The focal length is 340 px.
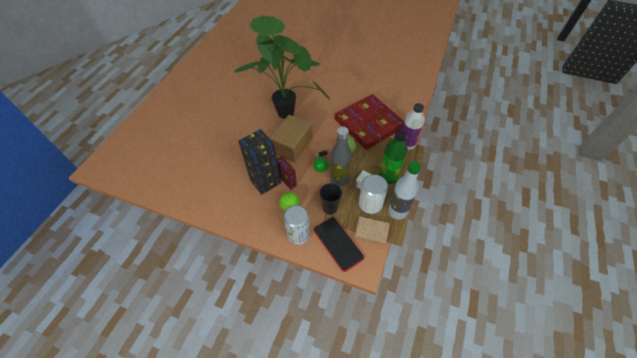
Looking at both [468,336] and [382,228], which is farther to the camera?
[468,336]

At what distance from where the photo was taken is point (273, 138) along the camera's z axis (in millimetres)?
1117

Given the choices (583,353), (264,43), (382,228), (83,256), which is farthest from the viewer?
(83,256)

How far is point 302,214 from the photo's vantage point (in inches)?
35.75

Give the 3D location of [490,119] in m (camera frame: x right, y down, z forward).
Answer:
(1.082, -0.374, 2.158)

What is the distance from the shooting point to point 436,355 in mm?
1410

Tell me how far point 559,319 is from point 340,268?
3.878 feet

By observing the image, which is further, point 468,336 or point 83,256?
point 83,256

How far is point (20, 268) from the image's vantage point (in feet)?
5.357

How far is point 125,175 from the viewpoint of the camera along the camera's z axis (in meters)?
1.134

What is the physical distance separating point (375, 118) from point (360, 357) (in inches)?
38.10

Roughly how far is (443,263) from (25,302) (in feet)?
6.312

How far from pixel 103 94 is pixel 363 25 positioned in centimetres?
181.6

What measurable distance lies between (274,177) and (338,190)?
210 mm

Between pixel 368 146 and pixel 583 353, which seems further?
pixel 583 353

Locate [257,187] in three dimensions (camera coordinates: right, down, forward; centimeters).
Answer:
(-19.5, 2.8, 108.4)

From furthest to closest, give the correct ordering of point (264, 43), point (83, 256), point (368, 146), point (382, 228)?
point (83, 256), point (368, 146), point (264, 43), point (382, 228)

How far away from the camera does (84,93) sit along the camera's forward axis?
2322 millimetres

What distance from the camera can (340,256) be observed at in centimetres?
96.0

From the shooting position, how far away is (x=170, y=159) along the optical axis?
3.836ft

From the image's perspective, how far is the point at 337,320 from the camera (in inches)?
58.62

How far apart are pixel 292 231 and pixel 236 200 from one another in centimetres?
25.6

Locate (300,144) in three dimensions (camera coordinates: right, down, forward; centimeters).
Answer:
(-6.0, -11.4, 113.4)
